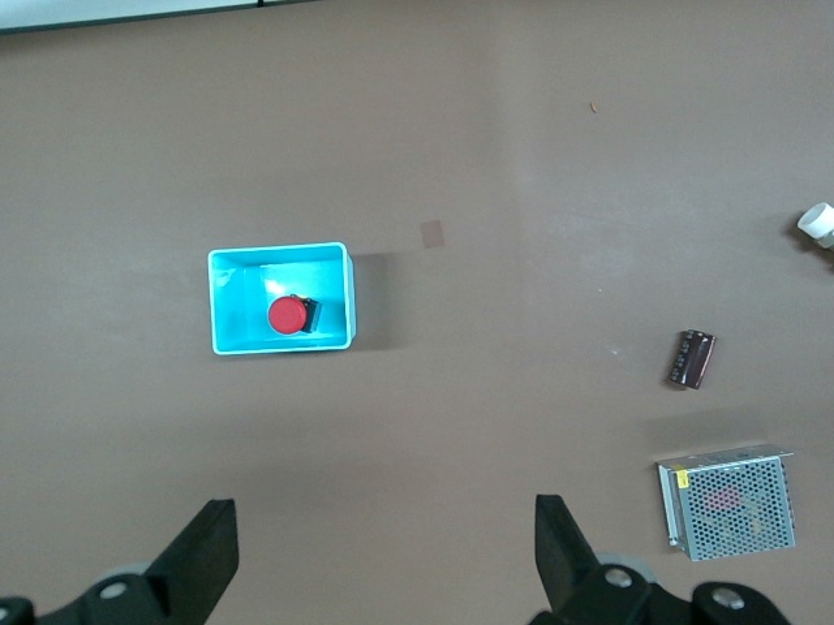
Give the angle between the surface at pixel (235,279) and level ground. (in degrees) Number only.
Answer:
83
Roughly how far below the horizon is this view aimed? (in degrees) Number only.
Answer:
87
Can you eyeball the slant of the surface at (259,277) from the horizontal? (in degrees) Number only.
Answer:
2
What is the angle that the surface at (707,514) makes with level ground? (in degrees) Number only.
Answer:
3
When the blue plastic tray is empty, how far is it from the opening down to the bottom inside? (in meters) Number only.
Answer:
0.068
